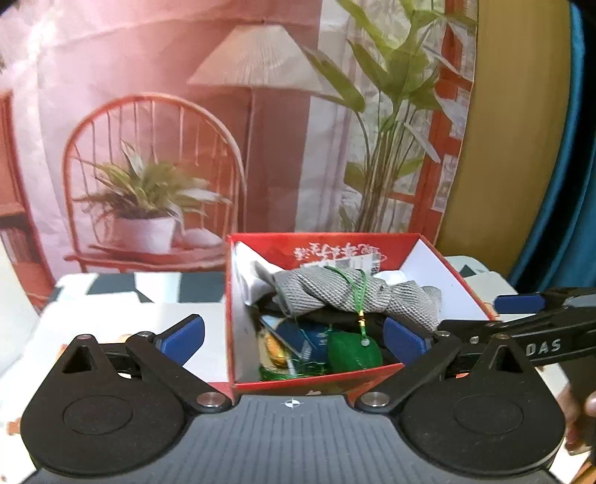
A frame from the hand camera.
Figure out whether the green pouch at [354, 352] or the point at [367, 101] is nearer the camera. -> green pouch at [354, 352]
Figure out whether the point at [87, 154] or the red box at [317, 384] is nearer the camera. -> red box at [317, 384]
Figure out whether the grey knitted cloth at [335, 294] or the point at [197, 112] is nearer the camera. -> grey knitted cloth at [335, 294]
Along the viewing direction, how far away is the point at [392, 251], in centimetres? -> 39.6
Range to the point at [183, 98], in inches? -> 15.6
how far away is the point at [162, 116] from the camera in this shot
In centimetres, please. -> 40.3
